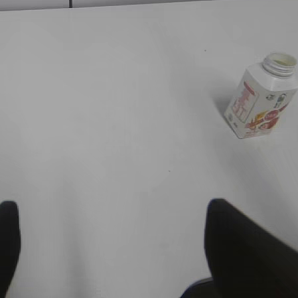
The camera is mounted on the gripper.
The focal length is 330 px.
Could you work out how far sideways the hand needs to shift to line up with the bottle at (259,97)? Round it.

right 19 cm

